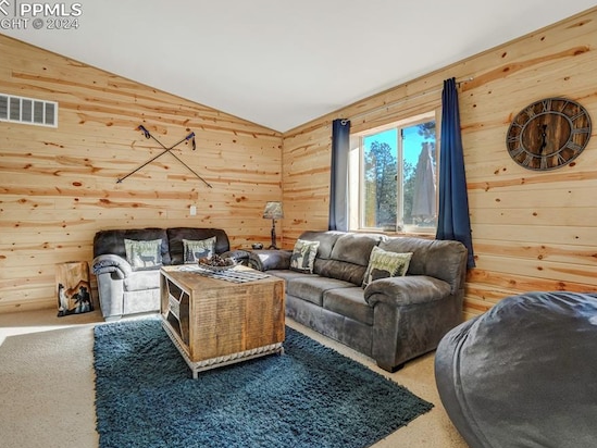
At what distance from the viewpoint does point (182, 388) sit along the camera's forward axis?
6.82 ft

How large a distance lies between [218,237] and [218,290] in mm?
2424

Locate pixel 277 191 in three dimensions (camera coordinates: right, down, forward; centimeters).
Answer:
(-36, -56, 559)

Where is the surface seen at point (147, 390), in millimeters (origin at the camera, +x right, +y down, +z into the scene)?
(-964, 1064, 2046)

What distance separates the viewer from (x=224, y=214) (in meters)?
5.11

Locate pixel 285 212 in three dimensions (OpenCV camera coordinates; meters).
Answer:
(-0.23, -0.20, 5.55)

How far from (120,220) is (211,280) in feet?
8.14

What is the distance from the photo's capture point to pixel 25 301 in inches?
147

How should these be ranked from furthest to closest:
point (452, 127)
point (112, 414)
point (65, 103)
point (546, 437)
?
point (65, 103)
point (452, 127)
point (112, 414)
point (546, 437)

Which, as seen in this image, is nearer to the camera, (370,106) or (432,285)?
(432,285)

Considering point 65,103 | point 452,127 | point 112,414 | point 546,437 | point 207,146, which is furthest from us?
point 207,146

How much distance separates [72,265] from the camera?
11.9 ft

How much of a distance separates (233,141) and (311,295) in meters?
3.11

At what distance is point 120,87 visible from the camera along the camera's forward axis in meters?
4.27

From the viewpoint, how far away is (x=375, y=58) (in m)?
3.08

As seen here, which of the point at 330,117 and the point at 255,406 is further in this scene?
the point at 330,117

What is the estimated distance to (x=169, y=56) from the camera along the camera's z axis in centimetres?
360

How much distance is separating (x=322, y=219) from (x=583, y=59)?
10.2 ft

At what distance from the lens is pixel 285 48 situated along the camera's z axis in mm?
3156

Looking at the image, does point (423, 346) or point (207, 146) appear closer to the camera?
point (423, 346)

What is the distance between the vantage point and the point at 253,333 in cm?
242

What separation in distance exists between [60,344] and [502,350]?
3.32 m

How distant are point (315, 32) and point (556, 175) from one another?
224 cm
